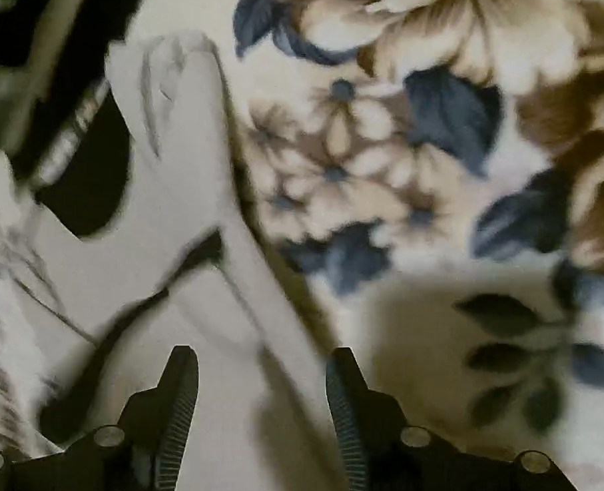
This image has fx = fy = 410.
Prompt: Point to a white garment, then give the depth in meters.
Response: (191,227), 0.249 m

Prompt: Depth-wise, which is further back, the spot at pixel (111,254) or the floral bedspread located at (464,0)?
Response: the spot at pixel (111,254)

